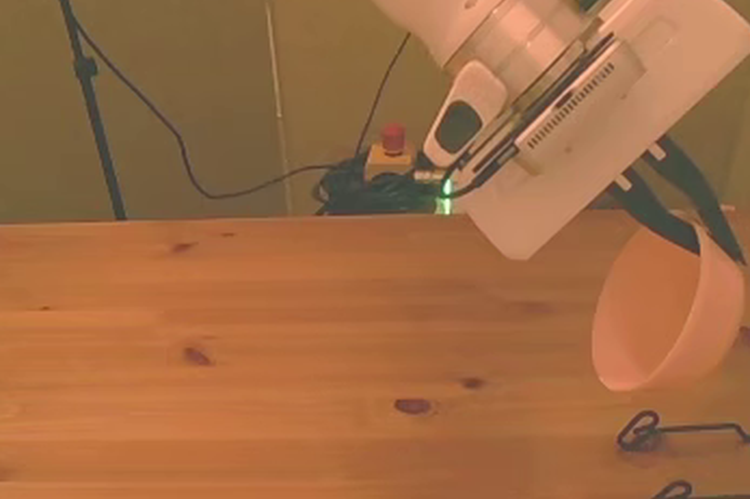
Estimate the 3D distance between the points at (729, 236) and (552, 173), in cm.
11.7
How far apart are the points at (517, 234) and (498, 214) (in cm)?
1.8
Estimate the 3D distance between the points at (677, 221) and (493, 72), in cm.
15.1
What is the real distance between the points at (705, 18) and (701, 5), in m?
0.008
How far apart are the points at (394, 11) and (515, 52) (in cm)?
8.0
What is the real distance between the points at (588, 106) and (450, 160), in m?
0.09
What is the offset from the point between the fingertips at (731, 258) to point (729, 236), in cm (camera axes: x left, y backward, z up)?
0.7, 1.4, 1.3
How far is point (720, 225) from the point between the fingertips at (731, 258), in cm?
2.8
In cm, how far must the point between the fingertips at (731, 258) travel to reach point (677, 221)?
4.6
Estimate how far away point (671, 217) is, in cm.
53.7
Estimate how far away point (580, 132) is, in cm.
52.6
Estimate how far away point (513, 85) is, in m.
0.50
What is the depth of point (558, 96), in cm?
50.9
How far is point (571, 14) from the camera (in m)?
0.50
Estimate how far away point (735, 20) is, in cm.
49.0
